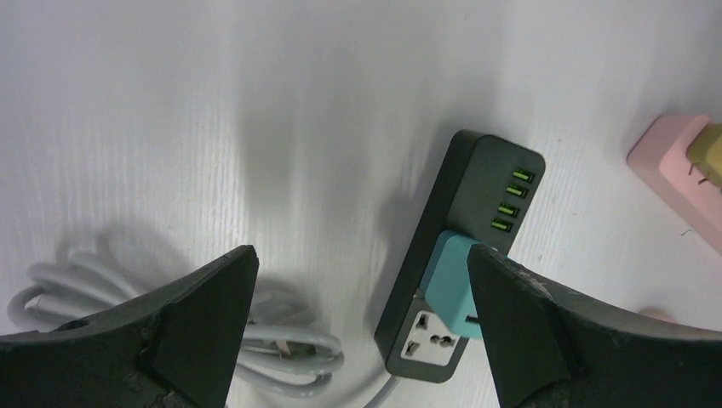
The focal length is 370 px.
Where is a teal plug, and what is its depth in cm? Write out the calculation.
Position in the image: (444, 280)
Edge pixels: (447, 231), (451, 331)
Apparent span = √((451 − 447)² + (331 − 231)²) = 100 px
Real span ≈ 5.3 cm
Depth = focal length × real span ÷ apparent span = 370 × 5.3 ÷ 100 = 19.6 cm
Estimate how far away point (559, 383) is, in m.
0.080
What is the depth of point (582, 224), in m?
0.260
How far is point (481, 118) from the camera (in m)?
0.227
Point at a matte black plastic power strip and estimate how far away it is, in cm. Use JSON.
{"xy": [492, 170], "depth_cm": 20.5}
